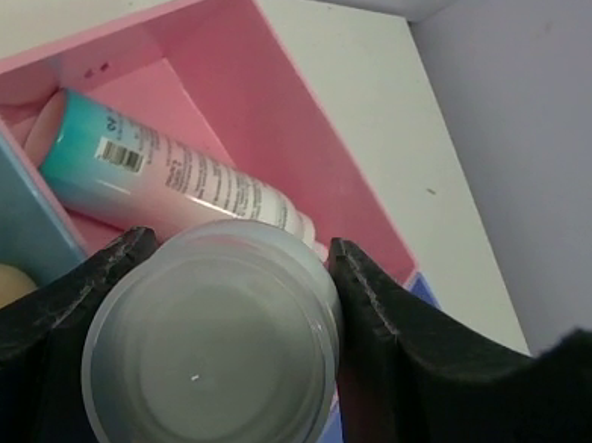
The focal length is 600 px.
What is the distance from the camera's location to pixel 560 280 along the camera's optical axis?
544mm

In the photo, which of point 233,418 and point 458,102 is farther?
point 458,102

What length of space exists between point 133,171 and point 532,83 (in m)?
0.419

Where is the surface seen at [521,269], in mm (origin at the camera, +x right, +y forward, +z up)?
(207, 563, -44)

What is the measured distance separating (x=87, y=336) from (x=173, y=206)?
14.7cm

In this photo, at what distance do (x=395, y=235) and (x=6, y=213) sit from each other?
0.185 meters

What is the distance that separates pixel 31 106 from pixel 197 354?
17.6 centimetres

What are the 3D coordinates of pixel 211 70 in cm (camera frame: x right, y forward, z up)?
(-4.4, 30.3, 7.9)

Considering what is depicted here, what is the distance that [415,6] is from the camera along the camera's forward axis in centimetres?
54.0

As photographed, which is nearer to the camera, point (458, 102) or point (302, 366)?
point (302, 366)

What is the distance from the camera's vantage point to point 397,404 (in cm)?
7.5

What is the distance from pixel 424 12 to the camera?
562 mm

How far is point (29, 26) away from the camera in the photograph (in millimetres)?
263

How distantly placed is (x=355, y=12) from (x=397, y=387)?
45.5 cm

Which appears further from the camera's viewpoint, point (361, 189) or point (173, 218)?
point (361, 189)

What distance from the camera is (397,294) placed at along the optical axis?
10.6 centimetres

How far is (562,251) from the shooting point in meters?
0.538

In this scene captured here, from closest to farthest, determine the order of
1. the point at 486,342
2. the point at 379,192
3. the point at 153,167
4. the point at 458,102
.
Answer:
the point at 486,342 → the point at 153,167 → the point at 379,192 → the point at 458,102

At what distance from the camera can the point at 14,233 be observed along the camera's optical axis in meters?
0.188

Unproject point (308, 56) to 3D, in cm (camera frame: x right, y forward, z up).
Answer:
(0.8, 41.8, 11.8)

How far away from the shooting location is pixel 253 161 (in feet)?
1.052

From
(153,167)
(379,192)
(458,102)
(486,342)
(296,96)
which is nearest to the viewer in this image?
(486,342)

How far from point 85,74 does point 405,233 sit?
0.272 m
